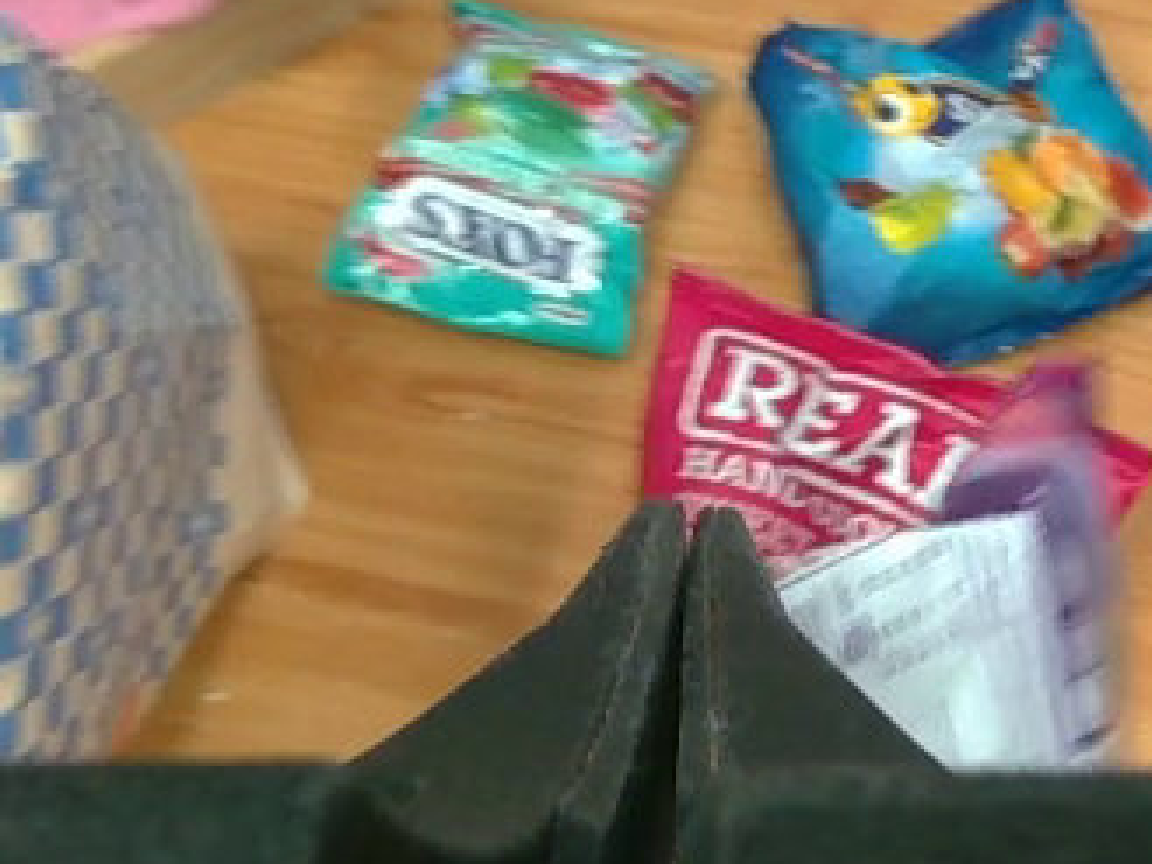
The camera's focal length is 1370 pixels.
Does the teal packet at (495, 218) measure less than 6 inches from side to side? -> yes
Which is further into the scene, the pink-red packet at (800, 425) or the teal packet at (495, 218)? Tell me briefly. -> Probably the teal packet.
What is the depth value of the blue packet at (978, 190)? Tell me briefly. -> Roughly 23 inches from the viewpoint.
